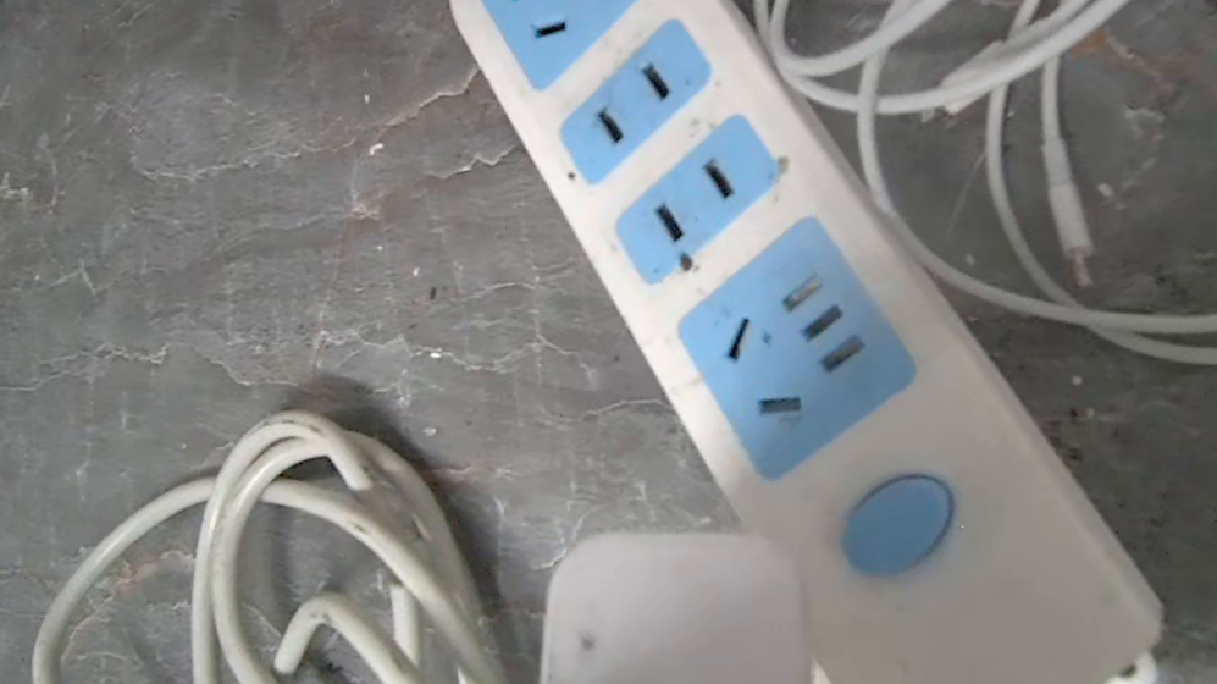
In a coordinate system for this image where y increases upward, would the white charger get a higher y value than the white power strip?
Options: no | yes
no
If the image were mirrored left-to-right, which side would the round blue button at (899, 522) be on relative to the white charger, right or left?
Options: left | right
left
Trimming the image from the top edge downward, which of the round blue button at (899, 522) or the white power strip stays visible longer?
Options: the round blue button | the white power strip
the round blue button
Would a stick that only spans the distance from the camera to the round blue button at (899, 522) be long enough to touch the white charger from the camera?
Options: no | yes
yes
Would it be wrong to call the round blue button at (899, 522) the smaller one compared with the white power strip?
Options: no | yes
no
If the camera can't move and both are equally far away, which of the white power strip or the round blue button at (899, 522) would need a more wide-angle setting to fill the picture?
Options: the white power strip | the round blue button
the white power strip
